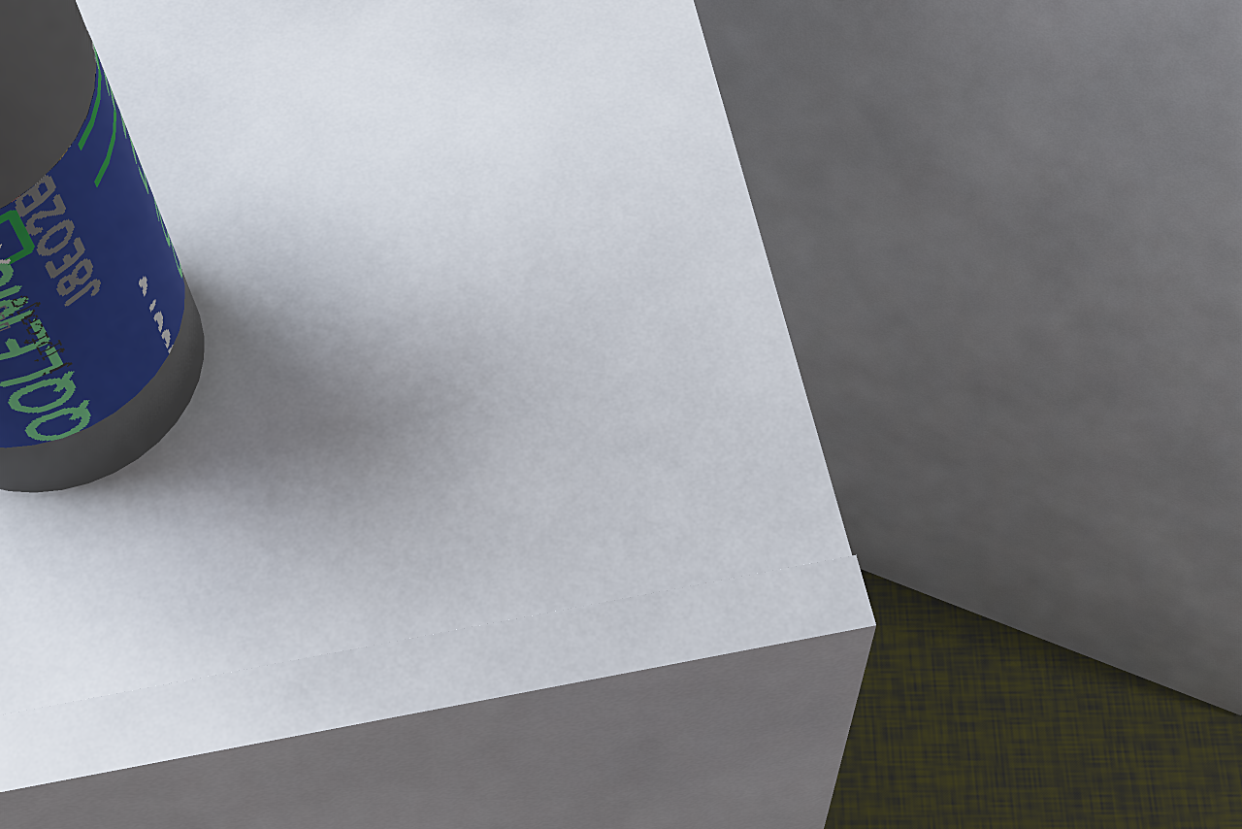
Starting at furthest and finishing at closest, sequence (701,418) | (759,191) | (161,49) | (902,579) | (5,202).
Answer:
1. (902,579)
2. (759,191)
3. (161,49)
4. (701,418)
5. (5,202)

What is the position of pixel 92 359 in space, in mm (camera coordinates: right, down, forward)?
(-77, -8, 271)

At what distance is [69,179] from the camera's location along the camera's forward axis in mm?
244

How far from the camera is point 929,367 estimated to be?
2.520 feet

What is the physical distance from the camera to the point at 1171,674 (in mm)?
900

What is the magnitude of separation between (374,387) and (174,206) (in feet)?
0.17

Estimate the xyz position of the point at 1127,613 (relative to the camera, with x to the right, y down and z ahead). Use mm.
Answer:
(238, 93, 869)

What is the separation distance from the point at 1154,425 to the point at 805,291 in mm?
149

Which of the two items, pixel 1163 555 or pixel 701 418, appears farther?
pixel 1163 555

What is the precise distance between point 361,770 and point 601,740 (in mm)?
39

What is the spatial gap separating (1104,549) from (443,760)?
590 millimetres

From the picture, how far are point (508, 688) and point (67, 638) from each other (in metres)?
0.07

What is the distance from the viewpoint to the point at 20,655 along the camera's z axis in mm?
280

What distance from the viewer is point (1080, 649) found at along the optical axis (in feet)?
3.02

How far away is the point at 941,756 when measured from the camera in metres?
0.90

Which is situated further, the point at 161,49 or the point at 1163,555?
the point at 1163,555

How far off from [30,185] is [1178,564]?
26.22 inches

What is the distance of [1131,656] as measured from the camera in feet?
2.96

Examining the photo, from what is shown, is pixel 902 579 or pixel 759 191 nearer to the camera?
pixel 759 191

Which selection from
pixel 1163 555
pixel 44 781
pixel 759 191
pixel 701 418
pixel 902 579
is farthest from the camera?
pixel 902 579

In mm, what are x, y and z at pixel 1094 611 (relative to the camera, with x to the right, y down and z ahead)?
(225, 94, 881)

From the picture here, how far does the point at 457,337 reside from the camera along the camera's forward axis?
0.31 metres

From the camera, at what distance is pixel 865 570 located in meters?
0.95
